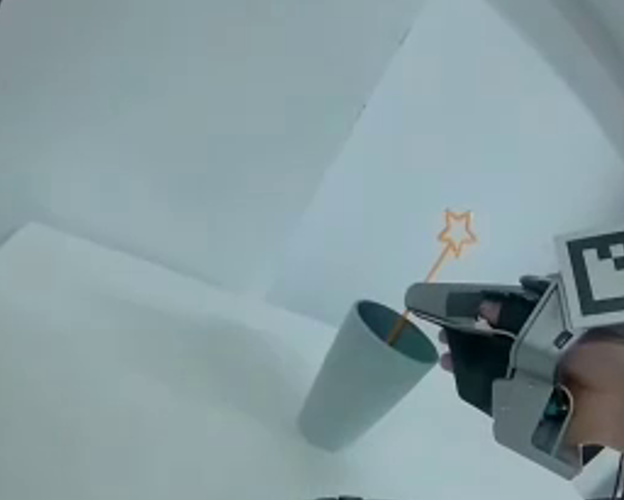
Question: At what distance from the camera does the cup at x=361, y=376 appear?
A) 7.0 inches B) 4.9 inches C) 14.0 inches D) 9.9 inches
Answer: D

Question: I want to know how far point x=179, y=381 is from the camera.
A) 10.8 inches B) 1.0 inches C) 2.3 inches D) 4.9 inches
Answer: A

Question: Please compare point x=176, y=50 and point x=469, y=269 and say which is nearer to the camera.
A) point x=469, y=269 B) point x=176, y=50
Answer: B

Question: depth of point x=493, y=291
A) 2.0 inches B) 4.3 inches C) 9.2 inches D) 19.6 inches
Answer: C

Question: Length of the straight line joining the cup at x=361, y=376 and point x=176, y=50?
A) 2.7 inches B) 4.7 inches C) 13.9 inches D) 8.1 inches
Answer: C

Question: Where along the depth axis is point x=54, y=359, counting from the camera?
A) 4.8 inches B) 9.0 inches
Answer: B

Question: does point x=196, y=337 exceed 30 inches in distance from the camera
A) No B) Yes
Answer: A

Question: Measure point x=196, y=337 to point x=559, y=469, straight line.
A) 12.4 inches B) 17.7 inches
Answer: A

